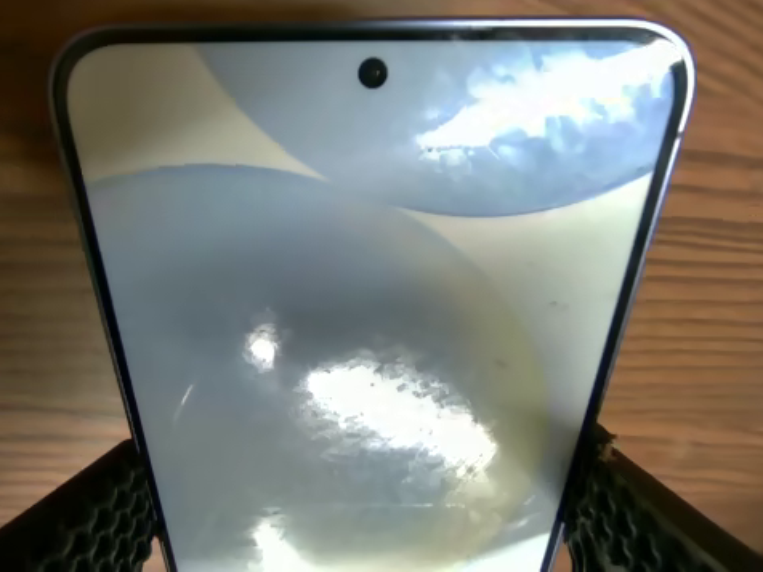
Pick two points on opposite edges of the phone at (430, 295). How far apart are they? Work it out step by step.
Real size ≈ 7.5 cm
Opposite edges: (98, 295), (632, 295)
Size in the image = 632 − 98 = 534 px
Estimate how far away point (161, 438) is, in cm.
8.4
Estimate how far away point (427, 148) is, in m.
0.06
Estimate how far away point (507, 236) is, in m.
0.07
